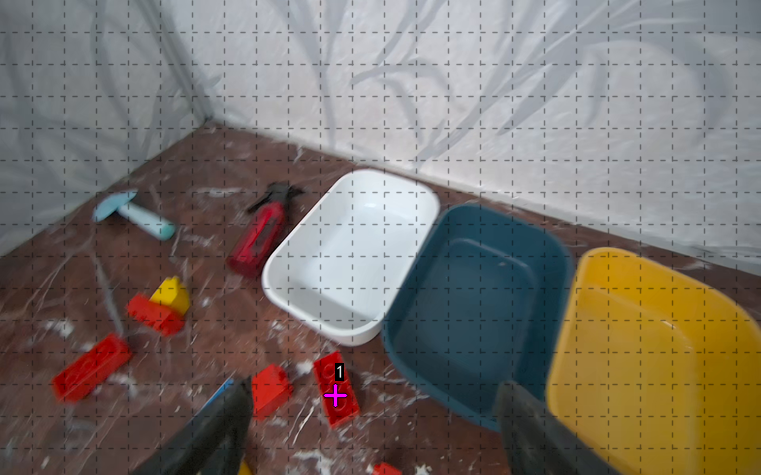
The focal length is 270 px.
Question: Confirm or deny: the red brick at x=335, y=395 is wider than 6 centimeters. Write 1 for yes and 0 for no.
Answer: 0

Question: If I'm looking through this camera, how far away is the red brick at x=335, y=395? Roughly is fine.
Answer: 29 centimeters.

